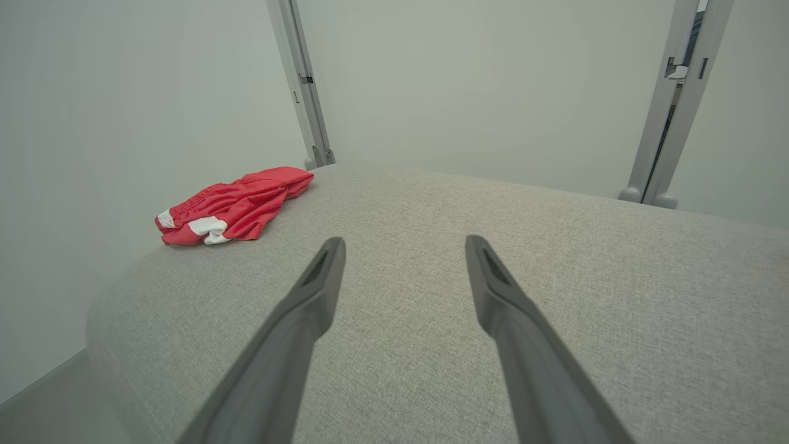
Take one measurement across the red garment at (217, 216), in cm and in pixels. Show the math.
True size ≈ 23.1 cm
Opposite edges: (163, 234), (306, 189)
Apparent size = √((306 − 163)² + (234 − 189)²) = 150 px
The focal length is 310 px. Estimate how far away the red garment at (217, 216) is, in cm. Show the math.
Distance = focal length × true size / apparent size = 310 × 23.1 / 150 = 47.7 cm
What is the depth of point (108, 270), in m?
0.680
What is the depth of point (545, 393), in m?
0.061
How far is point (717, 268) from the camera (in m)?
0.265
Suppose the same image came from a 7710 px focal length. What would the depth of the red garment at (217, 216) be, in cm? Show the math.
Distance = focal length × true size / apparent size = 7710 × 23.1 / 150 = 1187.3 cm
